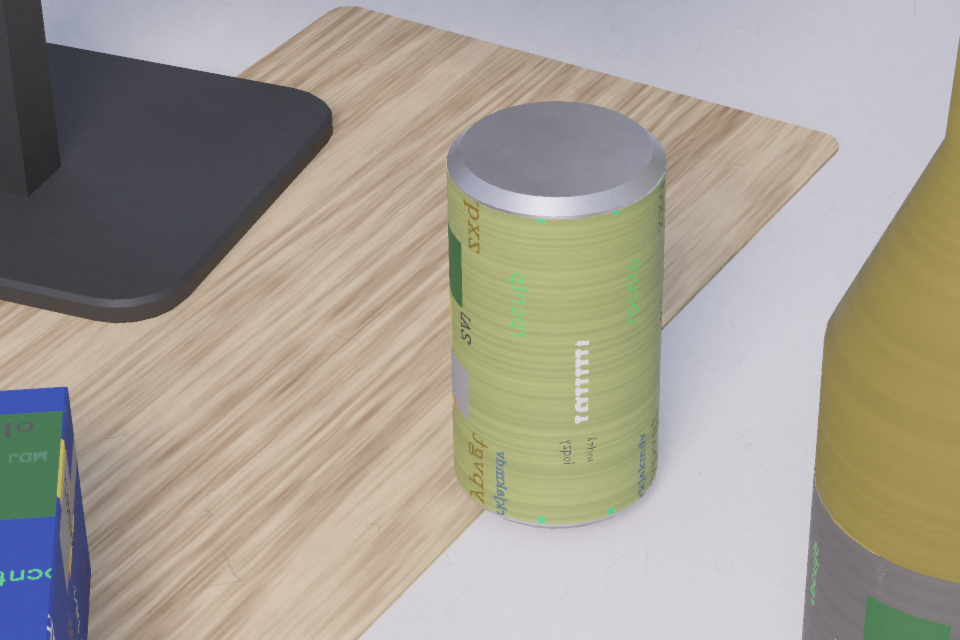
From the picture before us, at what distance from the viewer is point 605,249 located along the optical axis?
2.464 ft

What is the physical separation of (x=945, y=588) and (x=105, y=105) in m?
0.552

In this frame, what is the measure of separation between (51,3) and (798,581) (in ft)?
1.625

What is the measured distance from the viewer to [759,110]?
40.88 inches

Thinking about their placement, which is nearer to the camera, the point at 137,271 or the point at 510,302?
the point at 510,302

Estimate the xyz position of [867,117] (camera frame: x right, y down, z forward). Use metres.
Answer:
(0.156, -0.082, 1.032)

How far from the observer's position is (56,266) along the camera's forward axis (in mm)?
925

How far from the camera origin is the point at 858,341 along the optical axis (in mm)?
551

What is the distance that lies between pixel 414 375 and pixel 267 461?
0.222ft

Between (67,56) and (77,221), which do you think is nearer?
(77,221)

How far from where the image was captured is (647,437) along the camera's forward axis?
805 mm

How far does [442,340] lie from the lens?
2.952 ft

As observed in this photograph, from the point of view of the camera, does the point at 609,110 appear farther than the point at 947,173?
Yes

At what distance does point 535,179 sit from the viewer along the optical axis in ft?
2.465

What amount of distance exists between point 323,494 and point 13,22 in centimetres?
22.8

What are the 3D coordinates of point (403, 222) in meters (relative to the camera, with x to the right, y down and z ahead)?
(-0.029, -0.037, 0.966)

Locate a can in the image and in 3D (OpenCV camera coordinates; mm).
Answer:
(556, 311), at (23, -3, 760)

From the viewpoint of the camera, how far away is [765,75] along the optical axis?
1063mm
